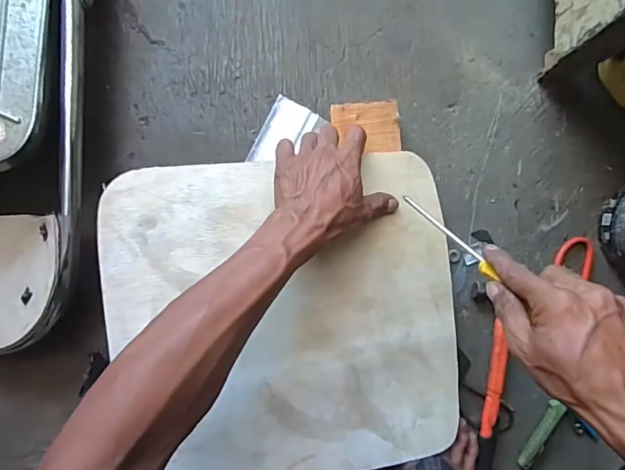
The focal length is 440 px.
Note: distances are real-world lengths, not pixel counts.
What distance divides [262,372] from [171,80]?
36.0 cm

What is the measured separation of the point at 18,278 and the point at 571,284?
55.6 centimetres

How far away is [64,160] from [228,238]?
186 millimetres

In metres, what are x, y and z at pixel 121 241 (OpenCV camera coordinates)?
(-0.195, 0.007, 0.458)

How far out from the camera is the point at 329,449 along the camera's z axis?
0.50 meters

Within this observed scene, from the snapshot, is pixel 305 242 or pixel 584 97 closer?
pixel 305 242

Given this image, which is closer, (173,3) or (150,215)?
(150,215)

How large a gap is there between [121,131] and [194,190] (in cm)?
14.6

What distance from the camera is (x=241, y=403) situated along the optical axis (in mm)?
487

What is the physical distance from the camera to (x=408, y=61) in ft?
1.78

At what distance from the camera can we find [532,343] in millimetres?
328

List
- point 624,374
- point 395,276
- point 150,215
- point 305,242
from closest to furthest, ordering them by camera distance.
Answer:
1. point 624,374
2. point 305,242
3. point 150,215
4. point 395,276

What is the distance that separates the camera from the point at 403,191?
0.51m

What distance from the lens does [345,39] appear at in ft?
1.78

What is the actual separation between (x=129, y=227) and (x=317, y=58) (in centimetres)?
29.6

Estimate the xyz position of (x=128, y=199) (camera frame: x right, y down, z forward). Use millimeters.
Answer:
(-189, -36, 459)

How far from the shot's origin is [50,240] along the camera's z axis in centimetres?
47.6

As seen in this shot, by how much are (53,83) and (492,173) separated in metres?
0.51

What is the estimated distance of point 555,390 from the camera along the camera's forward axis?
1.038 feet

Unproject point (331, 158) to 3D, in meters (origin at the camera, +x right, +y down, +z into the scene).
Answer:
(0.019, -0.076, 0.443)

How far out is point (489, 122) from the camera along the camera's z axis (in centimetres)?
54.7

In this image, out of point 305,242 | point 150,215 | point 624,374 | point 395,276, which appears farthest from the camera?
point 395,276
